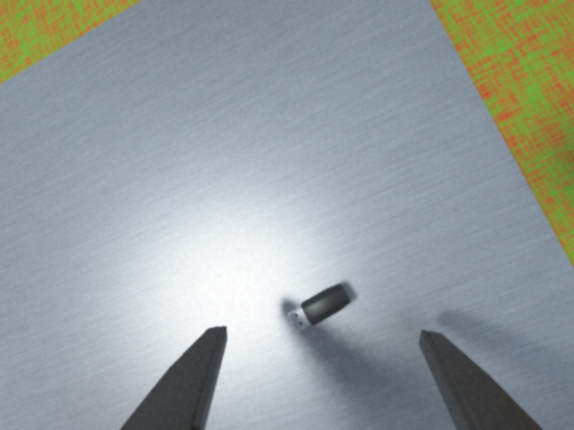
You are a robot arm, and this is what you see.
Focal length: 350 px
Input: Which of the two, pixel (529,148) or pixel (198,105), is further from the camera? Reply in plain English.
Output: Of pixel (529,148) and pixel (198,105), the one with the larger depth is pixel (198,105).
Input: Let me know the depth of the plug at (320,307). Reply in plain English.
Output: The plug at (320,307) sits 137 millimetres from the camera.
Input: Which would the camera see as farther away: pixel (131,82) or pixel (443,124)? Reply in plain English.
Output: Of pixel (131,82) and pixel (443,124), the more distant from the viewpoint is pixel (131,82).
